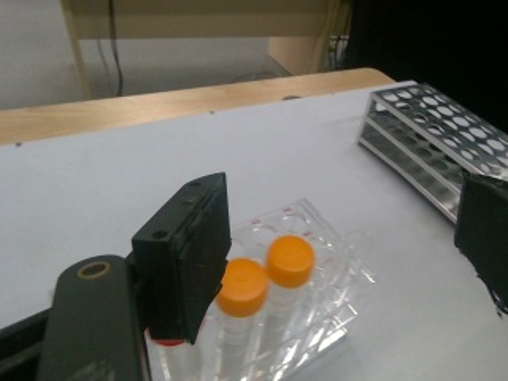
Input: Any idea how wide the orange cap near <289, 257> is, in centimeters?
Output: 1.9 centimeters.
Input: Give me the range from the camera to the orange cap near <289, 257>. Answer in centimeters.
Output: 14.5 centimeters.
